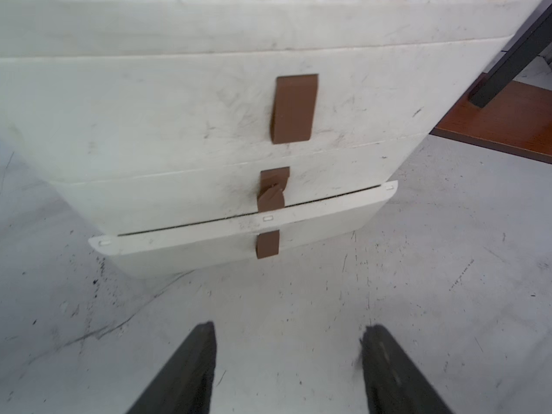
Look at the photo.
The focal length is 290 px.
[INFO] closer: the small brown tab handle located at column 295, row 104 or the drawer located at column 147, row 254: The small brown tab handle
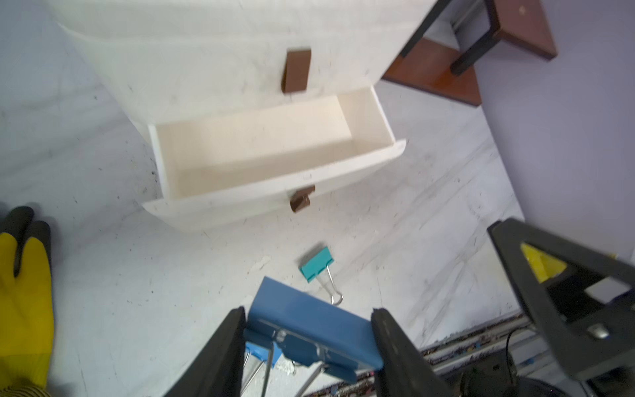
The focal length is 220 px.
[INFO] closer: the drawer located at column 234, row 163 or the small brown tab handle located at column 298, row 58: The small brown tab handle
